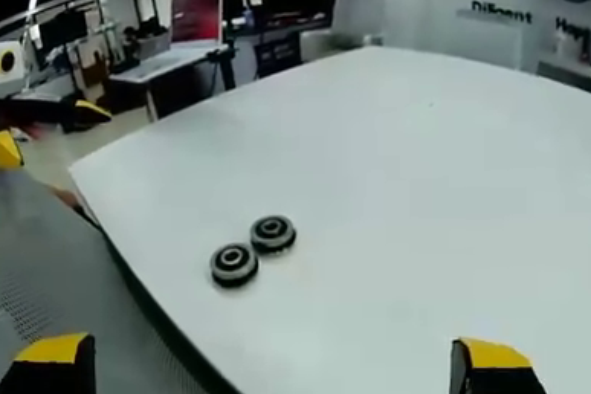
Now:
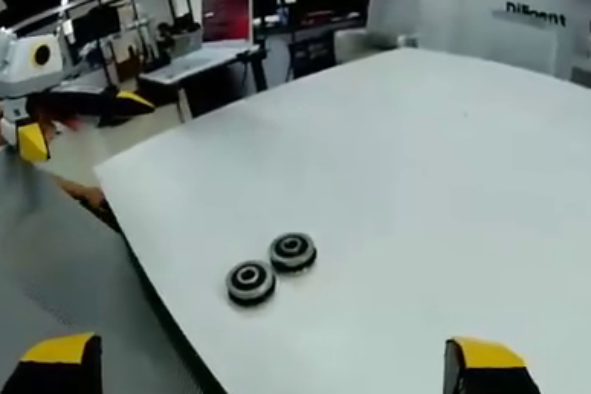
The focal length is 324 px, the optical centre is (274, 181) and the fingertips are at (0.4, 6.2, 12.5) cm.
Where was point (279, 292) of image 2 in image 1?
[261, 272]
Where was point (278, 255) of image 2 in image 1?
[259, 237]
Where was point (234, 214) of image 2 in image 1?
[211, 203]
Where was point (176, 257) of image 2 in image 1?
[156, 247]
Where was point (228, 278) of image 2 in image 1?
[212, 260]
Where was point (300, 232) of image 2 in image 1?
[279, 215]
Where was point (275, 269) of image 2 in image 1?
[257, 250]
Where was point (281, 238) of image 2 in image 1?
[261, 221]
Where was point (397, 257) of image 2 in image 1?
[375, 236]
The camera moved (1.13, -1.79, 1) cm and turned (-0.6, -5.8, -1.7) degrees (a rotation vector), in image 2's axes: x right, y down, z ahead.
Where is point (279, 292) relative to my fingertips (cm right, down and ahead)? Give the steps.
In image 1: (261, 272)
Lens distortion: small
Without the rotation = (261, 272) rotated by (0.6, 5.8, 1.7) degrees = (291, 268)
Shift in y = 268 - 292 = -24 px
Pixels from centre = 268 - 181 = 87 px
Depth = (focal length * move down - pixels from centre * move ahead) / shift = (324 * (-1.79) - 87 * 1) / (-24) = (-579.96 - 87) / (-24) = -666.96 / (-24) = 27.8 cm
Right of the camera: about 0.4 cm
Down from the camera: about 9.9 cm
Offset = (right, down, depth) - fingertips = (0.4, 9.9, 27.8) - (0.4, 6.2, 12.5) = (0.0, 3.7, 15.3) cm
Is that point where the fingertips would close? no
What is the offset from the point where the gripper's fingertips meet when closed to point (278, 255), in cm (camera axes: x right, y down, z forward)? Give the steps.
In image 1: (259, 237)
Lens distortion: too large to triangulate
Depth: about 29.3 cm
Right of the camera = (x - centre x) * depth / focal length = (278 - 274) * 29.3 / 324 = 0.4 cm
Down from the camera = (y - centre y) * depth / focal length = (255 - 181) * 29.3 / 324 = 6.7 cm
Offset = (right, down, depth) - fingertips = (0.4, 6.7, 29.3) - (0.4, 6.2, 12.5) = (0.0, 0.5, 16.8) cm
Is that point where the fingertips would close? no
